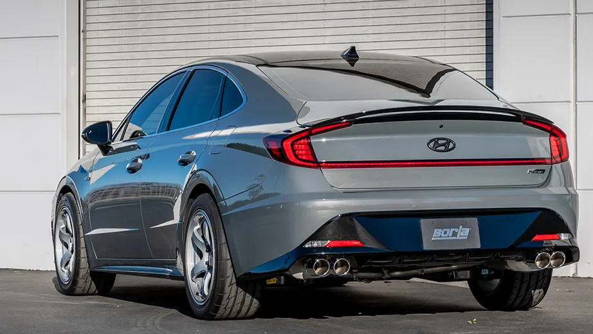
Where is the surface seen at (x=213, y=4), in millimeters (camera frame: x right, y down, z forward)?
(-900, -1773, 12657)

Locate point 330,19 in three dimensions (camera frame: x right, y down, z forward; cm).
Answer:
(36, -156, 1224)

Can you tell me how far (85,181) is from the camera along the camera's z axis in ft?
28.7

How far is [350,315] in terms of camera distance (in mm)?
7140

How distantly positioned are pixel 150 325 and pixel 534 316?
7.52 feet

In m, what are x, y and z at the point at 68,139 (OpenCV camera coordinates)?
(-2.50, -0.30, 12.79)

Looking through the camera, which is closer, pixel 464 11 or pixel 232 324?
pixel 232 324

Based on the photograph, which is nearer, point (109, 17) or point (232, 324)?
point (232, 324)

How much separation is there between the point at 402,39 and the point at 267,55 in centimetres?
462

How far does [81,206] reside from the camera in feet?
28.8

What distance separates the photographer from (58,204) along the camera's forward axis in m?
9.31

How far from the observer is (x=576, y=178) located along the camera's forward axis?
10967 mm

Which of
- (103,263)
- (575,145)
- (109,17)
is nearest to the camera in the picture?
(103,263)

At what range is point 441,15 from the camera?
1190 cm

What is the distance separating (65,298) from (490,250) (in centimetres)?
378

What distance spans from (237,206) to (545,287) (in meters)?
2.08

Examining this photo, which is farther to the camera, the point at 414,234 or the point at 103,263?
the point at 103,263

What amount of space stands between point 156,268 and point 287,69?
5.36 ft

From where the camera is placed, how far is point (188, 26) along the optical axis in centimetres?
1276

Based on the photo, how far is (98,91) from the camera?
13.1 meters

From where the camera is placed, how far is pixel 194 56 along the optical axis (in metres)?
12.7

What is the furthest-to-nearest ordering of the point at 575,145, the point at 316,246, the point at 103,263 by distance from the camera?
the point at 575,145 > the point at 103,263 > the point at 316,246

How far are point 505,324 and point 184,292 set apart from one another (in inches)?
133
